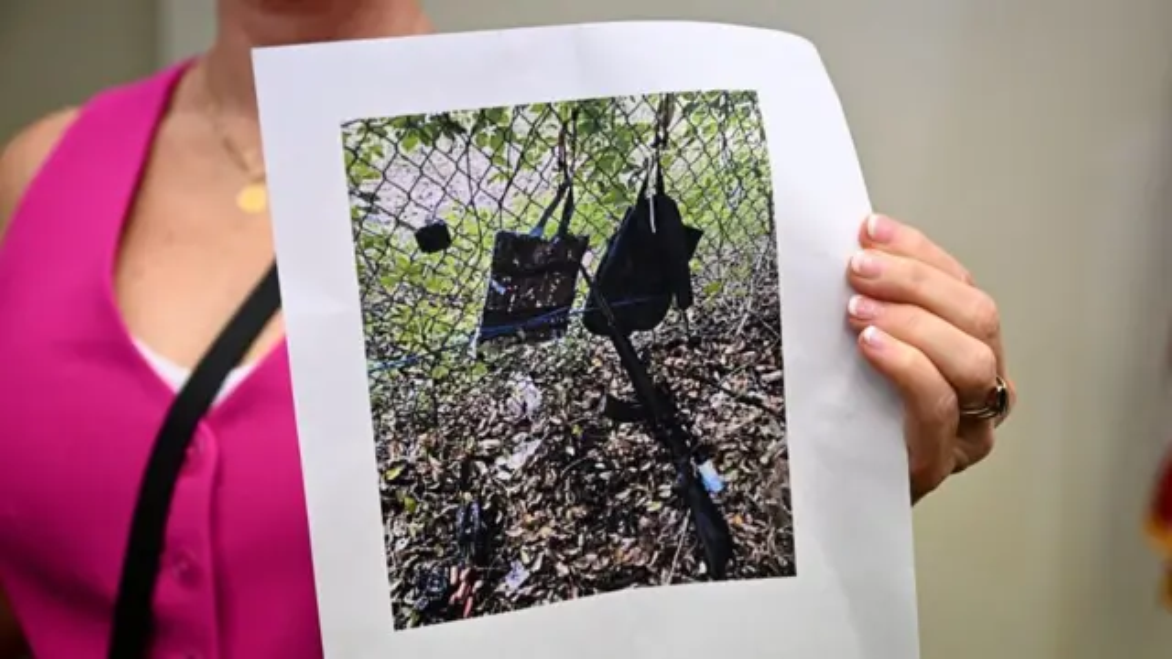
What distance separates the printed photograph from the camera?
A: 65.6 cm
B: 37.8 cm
A
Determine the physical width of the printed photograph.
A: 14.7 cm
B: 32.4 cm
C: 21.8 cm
A
